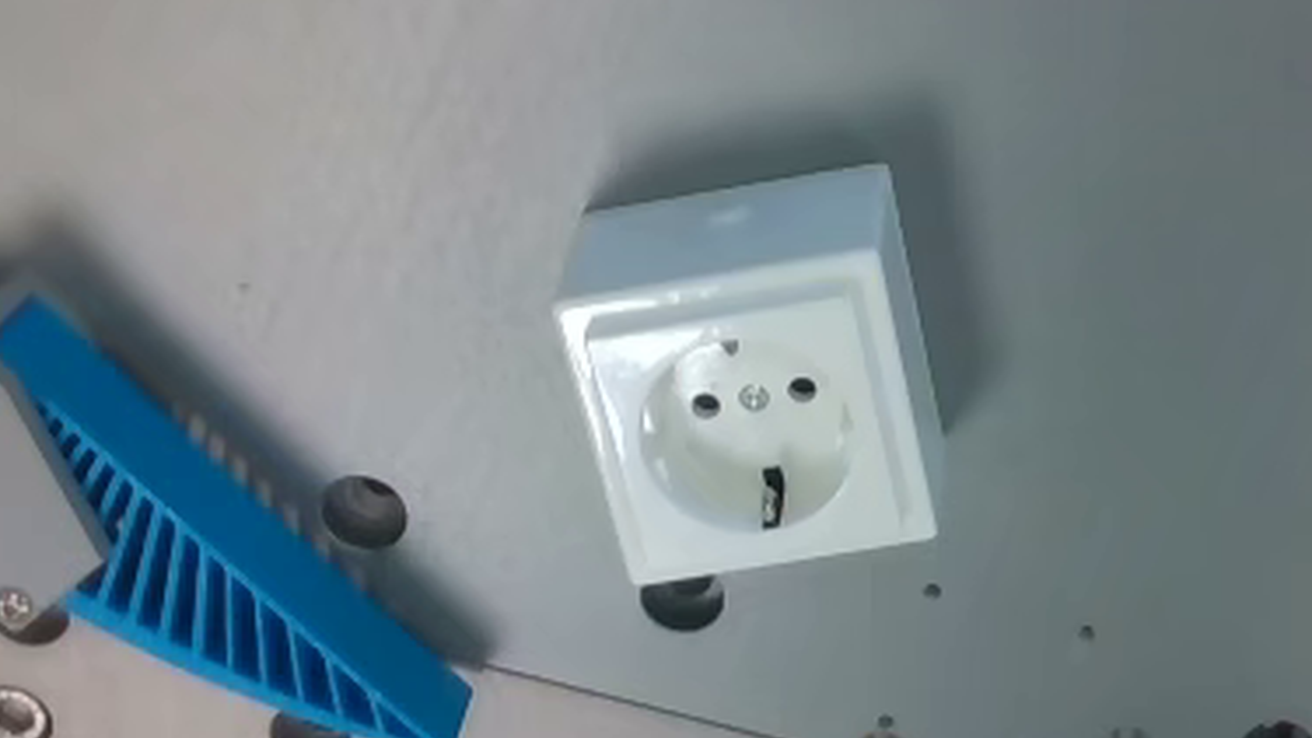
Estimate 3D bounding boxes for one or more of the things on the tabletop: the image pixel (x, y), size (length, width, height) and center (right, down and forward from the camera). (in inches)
1. white power socket: [750, 365]; [2.5, 2.5, 2.0]; [0.9, -0.1, 16.3] in

